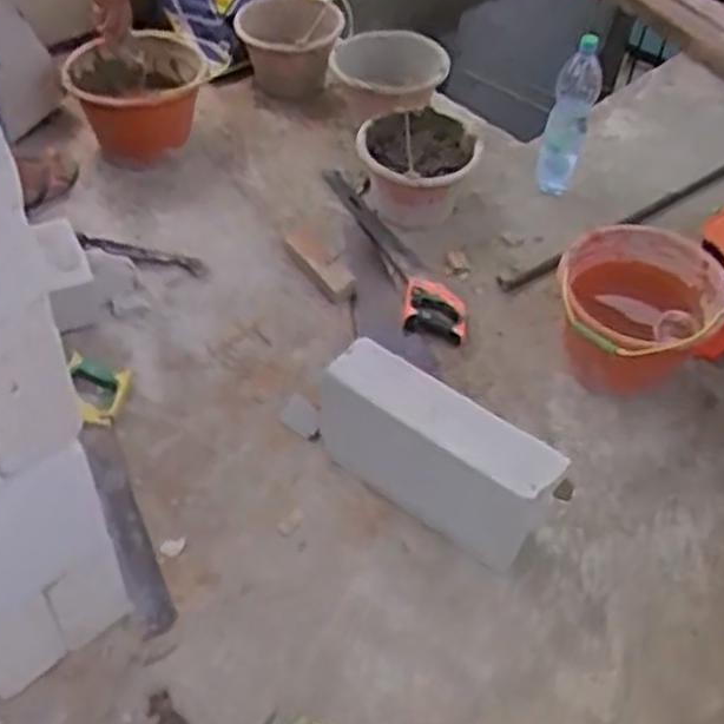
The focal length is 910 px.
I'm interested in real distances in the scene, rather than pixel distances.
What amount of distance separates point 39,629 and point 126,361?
528mm

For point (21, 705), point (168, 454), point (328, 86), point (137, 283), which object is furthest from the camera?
point (328, 86)

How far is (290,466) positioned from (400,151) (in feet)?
2.116

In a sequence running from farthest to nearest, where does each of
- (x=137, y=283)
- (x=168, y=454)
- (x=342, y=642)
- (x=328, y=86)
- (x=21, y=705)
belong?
1. (x=328, y=86)
2. (x=137, y=283)
3. (x=168, y=454)
4. (x=342, y=642)
5. (x=21, y=705)

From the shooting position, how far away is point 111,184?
186.1 cm

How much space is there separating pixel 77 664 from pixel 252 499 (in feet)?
1.109

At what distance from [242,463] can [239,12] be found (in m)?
1.186

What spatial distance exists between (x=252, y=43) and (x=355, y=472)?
114.8cm

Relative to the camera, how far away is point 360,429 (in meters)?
1.316

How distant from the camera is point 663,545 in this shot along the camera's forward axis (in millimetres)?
1374

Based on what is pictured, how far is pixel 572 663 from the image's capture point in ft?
4.011

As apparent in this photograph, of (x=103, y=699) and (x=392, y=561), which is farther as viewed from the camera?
(x=392, y=561)

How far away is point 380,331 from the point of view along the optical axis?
5.293ft

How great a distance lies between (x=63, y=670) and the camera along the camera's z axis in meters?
1.170

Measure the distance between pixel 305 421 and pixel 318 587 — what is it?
0.837 ft

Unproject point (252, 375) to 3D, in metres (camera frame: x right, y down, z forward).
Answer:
(-0.179, 0.022, 1.485)

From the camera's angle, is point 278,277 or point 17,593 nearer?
point 17,593

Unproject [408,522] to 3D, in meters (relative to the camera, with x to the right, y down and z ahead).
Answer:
(0.067, 0.232, 1.309)

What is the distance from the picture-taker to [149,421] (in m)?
1.448

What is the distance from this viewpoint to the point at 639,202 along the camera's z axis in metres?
2.002

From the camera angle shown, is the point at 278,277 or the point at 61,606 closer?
the point at 61,606

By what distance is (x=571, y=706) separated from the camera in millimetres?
1192

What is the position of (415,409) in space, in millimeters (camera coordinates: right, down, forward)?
(73, 65, 1242)
